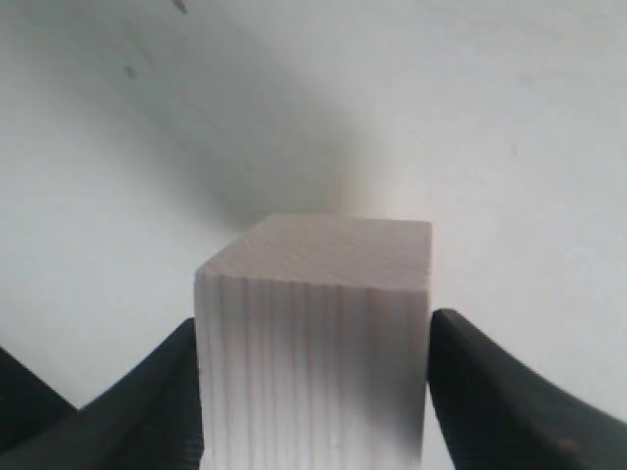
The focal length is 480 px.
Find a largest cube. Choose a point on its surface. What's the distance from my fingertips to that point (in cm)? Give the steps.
Where the fingertips would meet: at (318, 351), depth ≈ 12.0 cm
Largest cube: at (312, 305), depth ≈ 9.3 cm
Ahead = object depth - fingertip depth = 9.3 - 12.0 = -2.7 cm
Right of the fingertips ≈ -0.2 cm
Down from the fingertips ≈ -1.6 cm
Total distance = √(ahead² + right² + down²) = √((-2.7)² + (-0.2)² + (-1.6)²) = 3.1 cm
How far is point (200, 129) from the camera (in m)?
0.18
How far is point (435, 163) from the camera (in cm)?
15.4
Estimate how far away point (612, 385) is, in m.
0.16
